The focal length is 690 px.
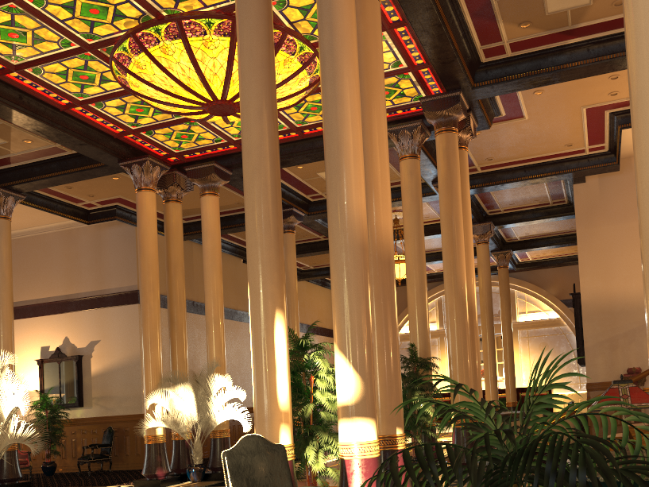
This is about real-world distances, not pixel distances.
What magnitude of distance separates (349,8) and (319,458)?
13.6 ft

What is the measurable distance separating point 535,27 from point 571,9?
1.85 feet

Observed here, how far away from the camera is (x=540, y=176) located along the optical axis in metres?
15.4

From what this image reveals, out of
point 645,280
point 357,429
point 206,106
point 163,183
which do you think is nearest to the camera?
point 645,280

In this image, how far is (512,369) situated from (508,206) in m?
6.05

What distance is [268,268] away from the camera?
21.0ft

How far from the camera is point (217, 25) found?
30.4 feet

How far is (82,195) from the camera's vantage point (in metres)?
16.0

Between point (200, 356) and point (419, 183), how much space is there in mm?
9663

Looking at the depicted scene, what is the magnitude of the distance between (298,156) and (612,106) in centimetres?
573

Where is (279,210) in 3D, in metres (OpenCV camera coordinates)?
(-0.42, -0.29, 6.61)

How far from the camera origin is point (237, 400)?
20.7 meters

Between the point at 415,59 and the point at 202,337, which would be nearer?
the point at 415,59

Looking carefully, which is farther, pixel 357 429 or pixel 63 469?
pixel 63 469

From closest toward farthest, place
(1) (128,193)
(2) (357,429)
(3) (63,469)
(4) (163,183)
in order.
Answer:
(2) (357,429) < (4) (163,183) < (1) (128,193) < (3) (63,469)

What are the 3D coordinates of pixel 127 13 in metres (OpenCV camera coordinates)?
(-2.42, -2.74, 9.24)

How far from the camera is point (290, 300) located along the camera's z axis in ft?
53.4

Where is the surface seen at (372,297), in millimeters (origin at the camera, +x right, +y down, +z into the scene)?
(484, 529, 6802)

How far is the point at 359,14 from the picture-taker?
7.45 meters

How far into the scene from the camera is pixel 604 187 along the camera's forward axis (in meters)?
15.7

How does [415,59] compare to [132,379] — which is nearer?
[415,59]

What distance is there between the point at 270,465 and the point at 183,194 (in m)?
10.0

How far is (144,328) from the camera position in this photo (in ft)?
41.1
